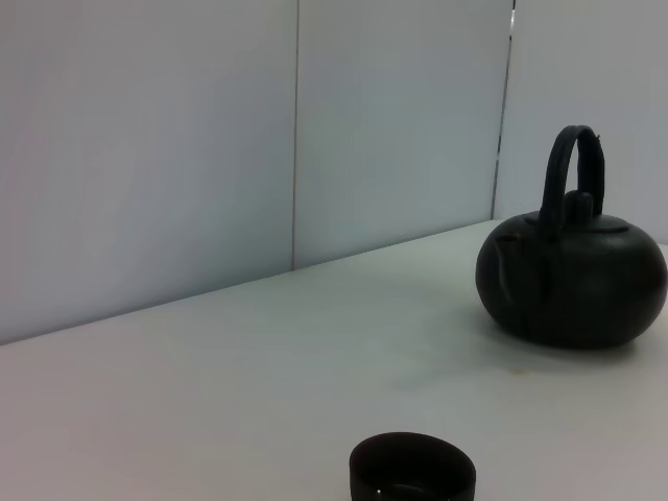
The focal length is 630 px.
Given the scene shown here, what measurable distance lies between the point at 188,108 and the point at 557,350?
0.344 meters

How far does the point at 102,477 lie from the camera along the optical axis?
0.972ft

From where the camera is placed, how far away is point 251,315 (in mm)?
514

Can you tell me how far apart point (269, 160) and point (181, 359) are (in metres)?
0.241

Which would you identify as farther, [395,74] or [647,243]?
[395,74]

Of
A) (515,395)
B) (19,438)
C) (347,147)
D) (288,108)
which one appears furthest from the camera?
(347,147)

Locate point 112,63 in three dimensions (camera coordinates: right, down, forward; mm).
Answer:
(-158, -140, 473)

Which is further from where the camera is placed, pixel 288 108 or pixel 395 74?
pixel 395 74

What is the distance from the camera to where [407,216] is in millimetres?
789

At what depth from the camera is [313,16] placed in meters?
0.607

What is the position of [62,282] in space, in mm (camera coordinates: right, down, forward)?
(-198, 22, 479)

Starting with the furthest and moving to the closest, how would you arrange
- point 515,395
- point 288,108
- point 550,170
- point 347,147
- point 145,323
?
1. point 347,147
2. point 288,108
3. point 145,323
4. point 550,170
5. point 515,395

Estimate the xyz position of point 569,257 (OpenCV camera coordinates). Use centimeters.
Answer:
(16.3, 0.3, 43.0)

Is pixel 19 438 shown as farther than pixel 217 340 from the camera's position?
No

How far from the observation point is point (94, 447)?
32.1cm

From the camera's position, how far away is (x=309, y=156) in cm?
64.1

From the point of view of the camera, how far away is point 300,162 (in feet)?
2.077

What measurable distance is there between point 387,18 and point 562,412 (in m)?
0.473

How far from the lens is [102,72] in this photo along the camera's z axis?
0.469 metres

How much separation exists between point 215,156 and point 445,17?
1.211 feet

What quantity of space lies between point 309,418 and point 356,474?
0.088 m

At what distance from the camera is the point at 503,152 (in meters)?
0.920

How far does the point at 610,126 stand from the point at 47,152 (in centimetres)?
67.8
